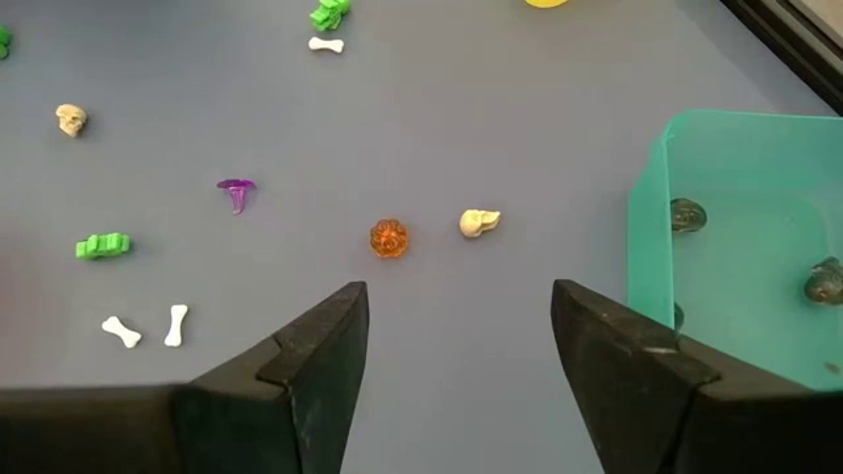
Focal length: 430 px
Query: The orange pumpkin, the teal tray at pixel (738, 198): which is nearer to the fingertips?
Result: the orange pumpkin
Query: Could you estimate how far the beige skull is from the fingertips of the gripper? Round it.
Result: 15 centimeters
